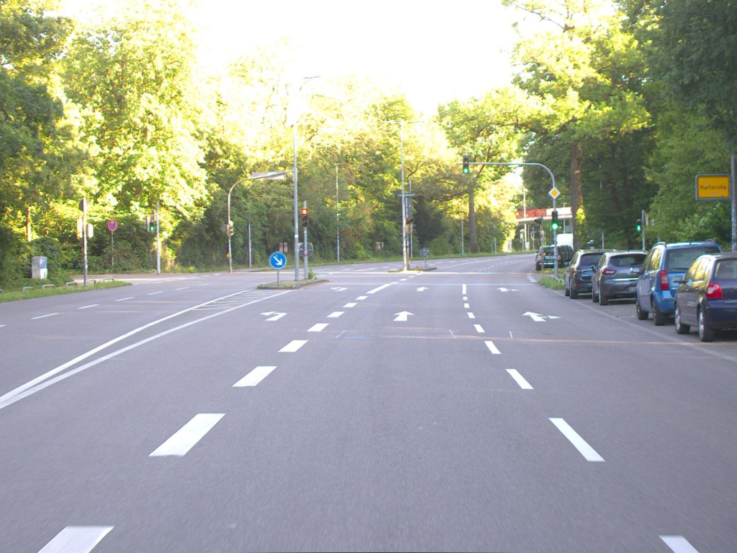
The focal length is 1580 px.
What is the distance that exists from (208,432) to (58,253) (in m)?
59.5

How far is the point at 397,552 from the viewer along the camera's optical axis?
810 cm

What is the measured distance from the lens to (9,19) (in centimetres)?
4980

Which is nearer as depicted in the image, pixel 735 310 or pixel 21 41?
pixel 735 310

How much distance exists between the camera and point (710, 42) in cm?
4124

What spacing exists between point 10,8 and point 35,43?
21.5ft

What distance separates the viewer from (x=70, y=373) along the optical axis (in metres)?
19.2

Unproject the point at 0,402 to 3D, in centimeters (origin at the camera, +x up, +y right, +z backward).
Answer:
(-123, -362, -1555)

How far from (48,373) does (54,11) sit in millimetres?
37364

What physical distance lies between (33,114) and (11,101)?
5279 mm

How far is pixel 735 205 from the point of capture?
54266 mm

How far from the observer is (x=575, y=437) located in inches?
515

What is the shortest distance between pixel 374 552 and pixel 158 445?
15.4 feet

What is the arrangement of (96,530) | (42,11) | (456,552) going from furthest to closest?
1. (42,11)
2. (96,530)
3. (456,552)

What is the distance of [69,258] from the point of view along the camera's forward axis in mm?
71346

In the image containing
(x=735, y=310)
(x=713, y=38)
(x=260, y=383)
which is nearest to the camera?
(x=260, y=383)

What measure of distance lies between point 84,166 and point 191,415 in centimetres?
5016

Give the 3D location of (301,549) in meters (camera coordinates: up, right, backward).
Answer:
(-1.39, -0.34, -8.10)

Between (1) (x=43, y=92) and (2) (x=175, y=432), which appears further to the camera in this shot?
(1) (x=43, y=92)

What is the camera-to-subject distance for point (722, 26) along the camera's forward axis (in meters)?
40.3

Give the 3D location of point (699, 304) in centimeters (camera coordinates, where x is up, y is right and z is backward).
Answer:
(-49, 582, -2772)

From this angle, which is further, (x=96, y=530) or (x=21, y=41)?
(x=21, y=41)

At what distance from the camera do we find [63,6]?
180 ft
